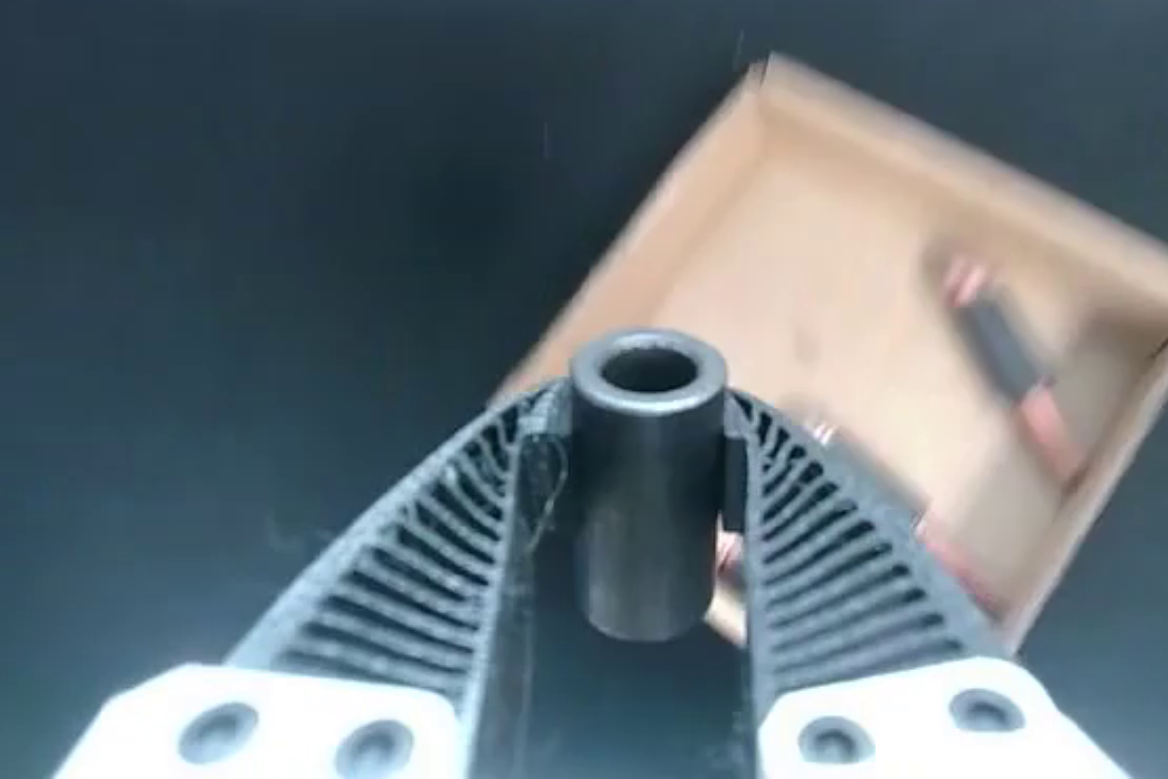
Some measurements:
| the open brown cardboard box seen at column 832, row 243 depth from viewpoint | 361 millimetres |
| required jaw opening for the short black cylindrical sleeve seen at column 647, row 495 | 18 millimetres |
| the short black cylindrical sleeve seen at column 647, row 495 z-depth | 121 millimetres |
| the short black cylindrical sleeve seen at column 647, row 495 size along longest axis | 43 millimetres |
